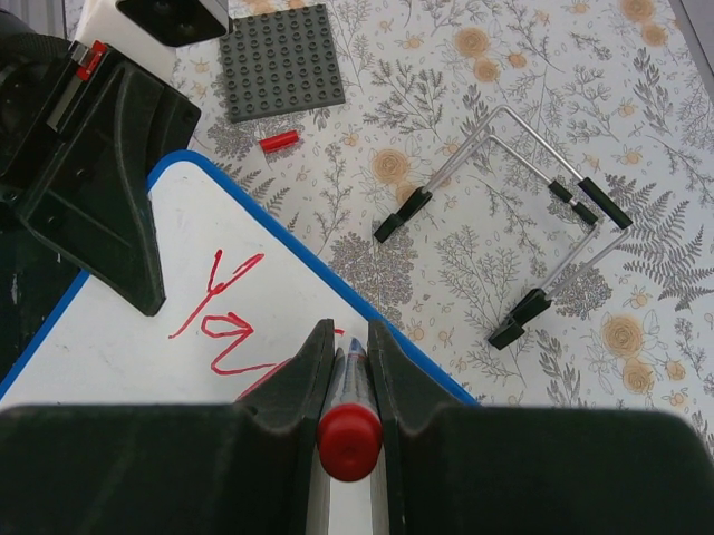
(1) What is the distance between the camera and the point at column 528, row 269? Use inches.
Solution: 17.4 inches
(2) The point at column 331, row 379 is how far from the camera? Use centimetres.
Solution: 10.3 centimetres
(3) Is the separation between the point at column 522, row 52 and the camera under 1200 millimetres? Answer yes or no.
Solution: Yes
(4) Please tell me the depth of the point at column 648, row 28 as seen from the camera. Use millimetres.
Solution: 503 millimetres
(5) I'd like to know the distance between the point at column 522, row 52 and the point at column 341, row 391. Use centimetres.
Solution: 53.1 centimetres
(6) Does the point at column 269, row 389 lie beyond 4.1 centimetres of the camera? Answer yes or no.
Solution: Yes
